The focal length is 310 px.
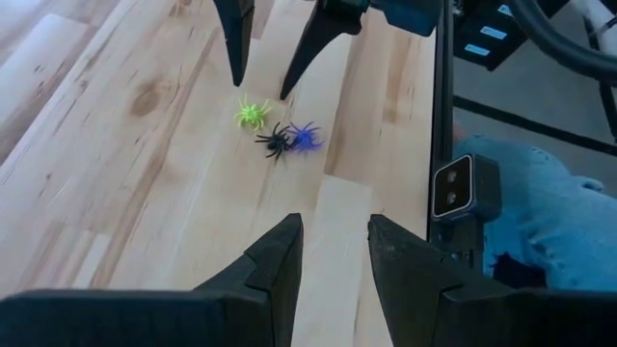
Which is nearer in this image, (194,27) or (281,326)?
(281,326)

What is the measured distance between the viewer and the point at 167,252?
215mm

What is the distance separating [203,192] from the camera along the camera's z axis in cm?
23.6

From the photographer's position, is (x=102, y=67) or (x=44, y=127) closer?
(x=44, y=127)

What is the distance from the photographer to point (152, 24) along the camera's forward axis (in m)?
0.286

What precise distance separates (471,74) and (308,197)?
1.705m

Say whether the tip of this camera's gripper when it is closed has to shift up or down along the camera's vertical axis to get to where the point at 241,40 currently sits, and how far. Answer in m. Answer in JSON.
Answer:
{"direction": "up", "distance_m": 0.110}

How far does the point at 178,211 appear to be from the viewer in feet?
0.744

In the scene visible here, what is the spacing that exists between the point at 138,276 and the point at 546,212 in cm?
65.1

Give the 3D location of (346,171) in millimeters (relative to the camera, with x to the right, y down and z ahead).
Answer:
(31, -4, 267)

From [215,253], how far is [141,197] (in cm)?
6.8

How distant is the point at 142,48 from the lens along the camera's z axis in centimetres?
27.4

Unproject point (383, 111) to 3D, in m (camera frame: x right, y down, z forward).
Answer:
(0.070, -0.062, 0.300)

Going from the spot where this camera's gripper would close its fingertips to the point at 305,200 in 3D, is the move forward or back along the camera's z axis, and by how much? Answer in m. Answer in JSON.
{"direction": "forward", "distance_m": 0.140}

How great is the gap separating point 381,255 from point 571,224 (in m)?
0.622

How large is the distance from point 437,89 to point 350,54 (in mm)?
98

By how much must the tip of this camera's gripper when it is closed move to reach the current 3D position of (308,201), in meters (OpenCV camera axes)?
(-0.012, 0.002, 0.140)

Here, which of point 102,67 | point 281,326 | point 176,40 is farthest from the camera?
point 176,40

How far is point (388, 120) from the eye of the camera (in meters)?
0.297

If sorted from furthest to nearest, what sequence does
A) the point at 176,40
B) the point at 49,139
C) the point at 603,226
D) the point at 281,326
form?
the point at 603,226, the point at 176,40, the point at 49,139, the point at 281,326

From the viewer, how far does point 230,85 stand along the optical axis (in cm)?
27.8

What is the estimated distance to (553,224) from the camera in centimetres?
54.9

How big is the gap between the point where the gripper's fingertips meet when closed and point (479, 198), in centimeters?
15.2

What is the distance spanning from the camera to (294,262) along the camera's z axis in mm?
81

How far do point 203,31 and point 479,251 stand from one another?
30.0cm

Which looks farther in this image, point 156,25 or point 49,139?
point 156,25

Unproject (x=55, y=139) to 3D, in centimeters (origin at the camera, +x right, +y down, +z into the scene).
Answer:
(-18.9, -2.7, 22.9)
